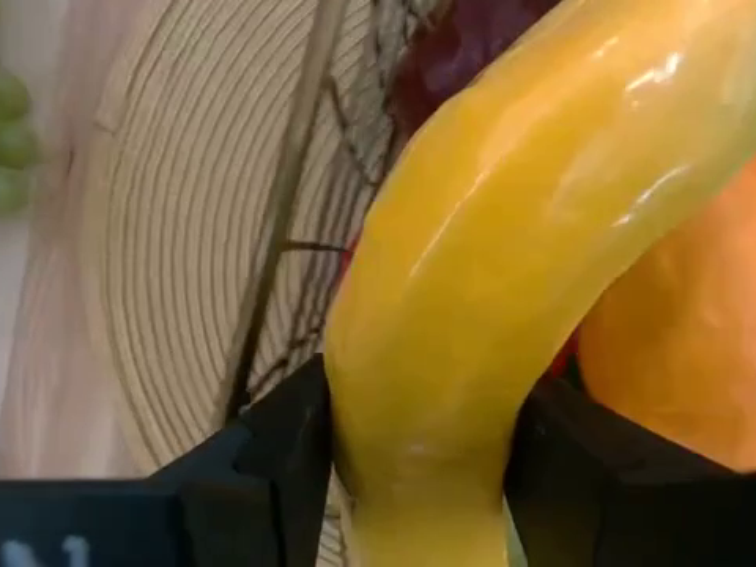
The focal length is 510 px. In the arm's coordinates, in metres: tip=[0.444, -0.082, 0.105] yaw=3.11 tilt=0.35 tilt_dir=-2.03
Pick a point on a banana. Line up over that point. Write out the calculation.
Banana: at (433, 339)
Where the gripper would land: (405, 373)
Gap right in the image ~ -0.002 m
Gap up in the image ~ 0.011 m
Image right, in the arm's axes = (cos(yaw), sin(yaw)) = (cos(3.11), sin(3.11)) = (-1.000, 0.032)
Image up, in the arm's axes = (-sin(yaw), cos(yaw)) = (-0.032, -1.000)
Move = gap right * image right + gap up * image up = -0.002 * (-1.000, 0.032) + 0.011 * (-0.032, -1.000) = (0.002, -0.011) m
Goal = tip + move = (0.444, -0.082) + (0.002, -0.011) = (0.446, -0.093) m
Distance to move = sqrt(0.002**2 + (-0.011)**2) = 0.011 m
Lined up before the move (within 0.02 m)? 0.011 < 0.02, so yes
